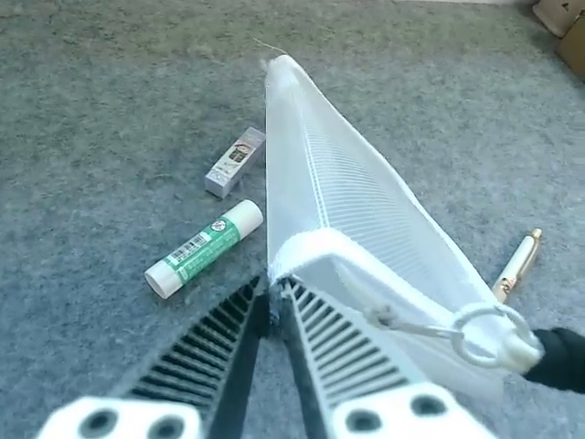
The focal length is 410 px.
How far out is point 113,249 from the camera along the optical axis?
0.251 meters

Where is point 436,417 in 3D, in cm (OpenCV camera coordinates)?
(2.5, 3.4, 7.2)

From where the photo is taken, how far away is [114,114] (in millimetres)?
303

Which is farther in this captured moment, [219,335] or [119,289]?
[119,289]

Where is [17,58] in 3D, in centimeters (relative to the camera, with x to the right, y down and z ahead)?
(-21.0, -12.3, 31.5)

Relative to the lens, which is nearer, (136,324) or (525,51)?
(136,324)

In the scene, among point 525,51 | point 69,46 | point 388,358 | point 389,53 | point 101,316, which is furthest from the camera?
point 525,51

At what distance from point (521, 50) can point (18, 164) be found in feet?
1.660

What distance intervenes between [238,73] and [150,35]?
0.083 meters

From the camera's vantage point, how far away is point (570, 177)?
37.5cm

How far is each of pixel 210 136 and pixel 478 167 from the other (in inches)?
9.00

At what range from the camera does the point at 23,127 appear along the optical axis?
283 millimetres

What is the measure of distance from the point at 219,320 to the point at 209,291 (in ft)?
0.485

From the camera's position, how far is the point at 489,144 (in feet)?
1.237

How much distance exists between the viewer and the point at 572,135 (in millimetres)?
408

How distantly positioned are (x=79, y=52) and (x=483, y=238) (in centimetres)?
34.9

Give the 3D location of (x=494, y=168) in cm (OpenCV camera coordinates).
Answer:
(17.7, -4.5, 36.2)

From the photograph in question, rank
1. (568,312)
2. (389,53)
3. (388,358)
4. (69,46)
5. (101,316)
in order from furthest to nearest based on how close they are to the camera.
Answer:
(389,53) → (69,46) → (568,312) → (101,316) → (388,358)

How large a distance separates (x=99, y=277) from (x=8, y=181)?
0.090 m

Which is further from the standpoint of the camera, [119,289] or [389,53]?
[389,53]

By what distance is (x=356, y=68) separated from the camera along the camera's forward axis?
1.282 feet

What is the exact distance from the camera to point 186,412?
2.95 inches

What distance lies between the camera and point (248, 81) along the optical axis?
1.144 ft
